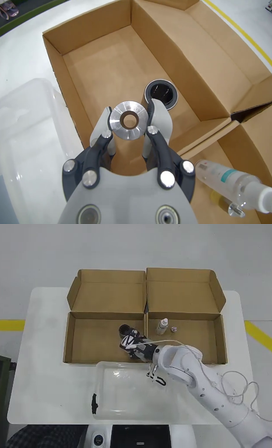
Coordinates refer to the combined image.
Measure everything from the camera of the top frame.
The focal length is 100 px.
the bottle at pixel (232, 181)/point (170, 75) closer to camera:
bottle at pixel (232, 181)
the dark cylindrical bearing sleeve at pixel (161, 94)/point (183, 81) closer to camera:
dark cylindrical bearing sleeve at pixel (161, 94)
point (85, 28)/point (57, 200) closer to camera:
point (57, 200)
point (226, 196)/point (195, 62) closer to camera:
point (226, 196)
